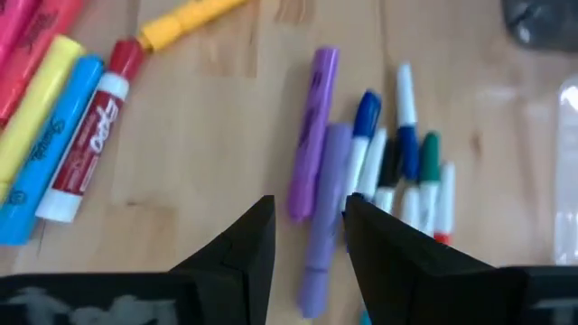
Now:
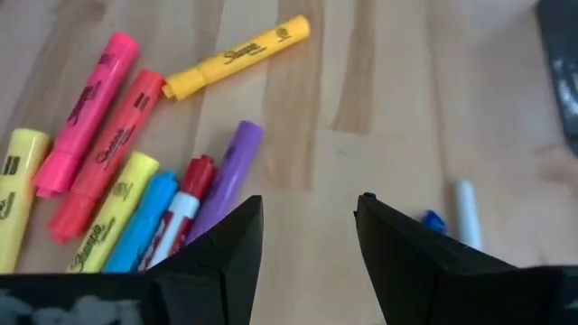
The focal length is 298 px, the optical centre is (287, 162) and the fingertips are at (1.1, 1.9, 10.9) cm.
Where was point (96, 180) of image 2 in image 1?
[21, 63]
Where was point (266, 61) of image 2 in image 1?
out of view
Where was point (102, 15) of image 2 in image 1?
out of view
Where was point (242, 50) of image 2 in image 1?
out of view
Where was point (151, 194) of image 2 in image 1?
[77, 75]
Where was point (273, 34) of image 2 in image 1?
out of view
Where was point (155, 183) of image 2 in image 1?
[81, 64]
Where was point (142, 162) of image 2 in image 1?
[66, 45]
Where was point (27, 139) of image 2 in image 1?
out of view
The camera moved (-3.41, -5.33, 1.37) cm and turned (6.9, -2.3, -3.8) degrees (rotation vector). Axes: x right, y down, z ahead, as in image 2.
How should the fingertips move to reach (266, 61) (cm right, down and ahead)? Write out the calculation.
Match in image 1: out of view, so can't triangulate
Depth by eye: about 23.3 cm
Right of the camera = (x - centre x) * depth / focal length = (266 - 287) * 23.3 / 298 = -1.6 cm
Down from the camera = (y - centre y) * depth / focal length = (61 - 162) * 23.3 / 298 = -7.9 cm
Offset = (right, down, depth) - fingertips = (-1.6, -7.9, 23.3) - (1.1, 1.9, 10.9) = (-2.7, -9.8, 12.4) cm
If I closed now, would that point be between the fingertips? no
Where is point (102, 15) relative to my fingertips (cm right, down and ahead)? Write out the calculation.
Match in image 1: out of view, so can't triangulate
Depth by eye: about 23.1 cm
Right of the camera: about -14.6 cm
Down from the camera: about -11.6 cm
Offset = (right, down, depth) - fingertips = (-14.6, -11.6, 23.1) - (1.1, 1.9, 10.9) = (-15.7, -13.5, 12.2) cm
If I closed now, would that point be between the fingertips? no
